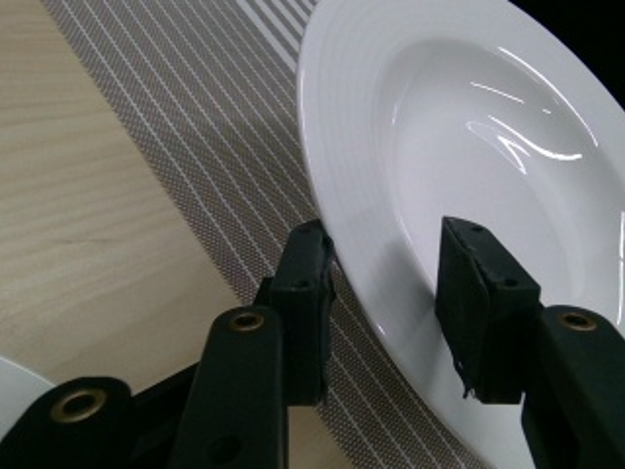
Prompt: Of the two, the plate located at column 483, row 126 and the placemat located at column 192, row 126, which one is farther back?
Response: The placemat is further.

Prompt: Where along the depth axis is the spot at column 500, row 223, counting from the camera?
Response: Approximately 17.4 cm.

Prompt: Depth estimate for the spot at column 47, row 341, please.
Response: About 16.4 cm.

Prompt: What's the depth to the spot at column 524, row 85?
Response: About 18.9 cm.

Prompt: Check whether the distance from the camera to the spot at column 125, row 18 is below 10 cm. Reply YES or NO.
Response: NO

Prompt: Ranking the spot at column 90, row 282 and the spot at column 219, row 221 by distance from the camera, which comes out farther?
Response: It's the spot at column 219, row 221.

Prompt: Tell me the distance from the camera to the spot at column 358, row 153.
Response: 11.3 cm.

